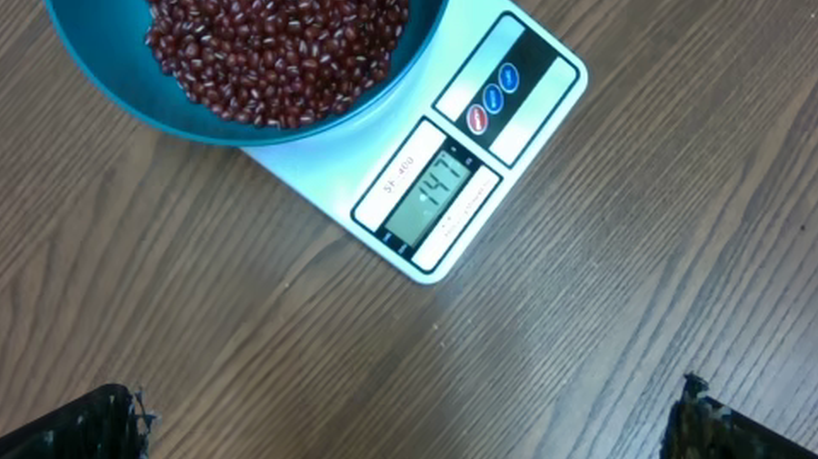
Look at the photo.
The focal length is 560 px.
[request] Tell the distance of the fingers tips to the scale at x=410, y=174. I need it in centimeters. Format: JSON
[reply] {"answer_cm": 21}
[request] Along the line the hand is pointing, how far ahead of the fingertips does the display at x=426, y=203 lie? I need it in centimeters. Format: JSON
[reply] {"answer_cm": 20}
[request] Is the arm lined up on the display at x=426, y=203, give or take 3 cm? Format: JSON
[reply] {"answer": false}
